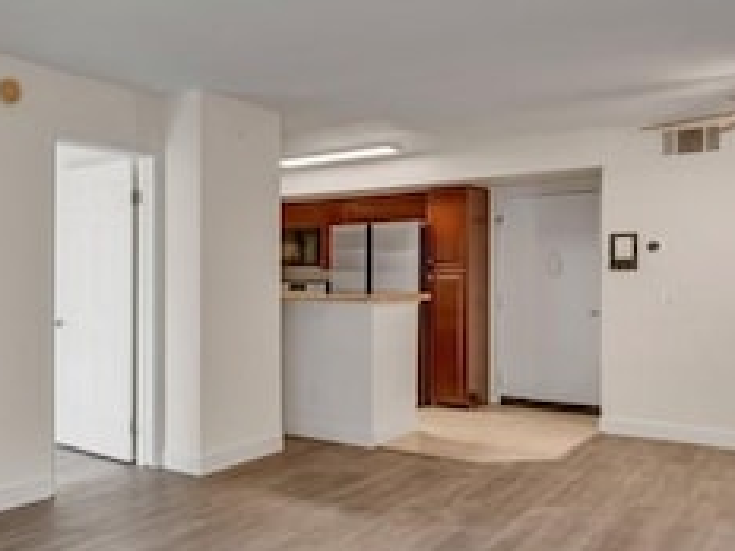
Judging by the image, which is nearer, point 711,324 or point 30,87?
point 30,87

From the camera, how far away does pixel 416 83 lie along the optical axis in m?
4.95

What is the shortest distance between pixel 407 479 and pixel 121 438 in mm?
1834

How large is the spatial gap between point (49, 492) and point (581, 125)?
4.88 m

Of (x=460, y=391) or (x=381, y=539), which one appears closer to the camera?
(x=381, y=539)

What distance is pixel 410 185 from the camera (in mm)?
7918

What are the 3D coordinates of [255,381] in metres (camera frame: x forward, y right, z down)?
(5.35, -0.83, 0.74)

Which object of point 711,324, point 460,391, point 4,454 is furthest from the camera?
point 460,391

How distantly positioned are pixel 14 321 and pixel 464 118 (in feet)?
12.1

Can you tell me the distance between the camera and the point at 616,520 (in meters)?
4.60

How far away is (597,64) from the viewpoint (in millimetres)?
4734

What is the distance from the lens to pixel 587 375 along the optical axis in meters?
8.40

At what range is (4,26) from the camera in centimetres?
327

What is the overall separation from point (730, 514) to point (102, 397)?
3.64 meters

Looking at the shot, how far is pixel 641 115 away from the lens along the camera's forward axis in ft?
20.8

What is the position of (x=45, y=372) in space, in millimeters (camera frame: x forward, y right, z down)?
(3962, -1783, 546)

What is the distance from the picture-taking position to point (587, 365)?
8.41 m

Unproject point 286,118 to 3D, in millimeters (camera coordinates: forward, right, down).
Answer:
(5760, -655, -1155)

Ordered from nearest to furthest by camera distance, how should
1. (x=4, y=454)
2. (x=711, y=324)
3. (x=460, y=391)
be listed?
1. (x=4, y=454)
2. (x=711, y=324)
3. (x=460, y=391)

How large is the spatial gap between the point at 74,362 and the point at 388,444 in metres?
2.44

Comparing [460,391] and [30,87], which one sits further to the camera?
[460,391]

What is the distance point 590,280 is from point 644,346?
1586 mm

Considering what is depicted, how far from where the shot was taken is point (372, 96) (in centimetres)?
524
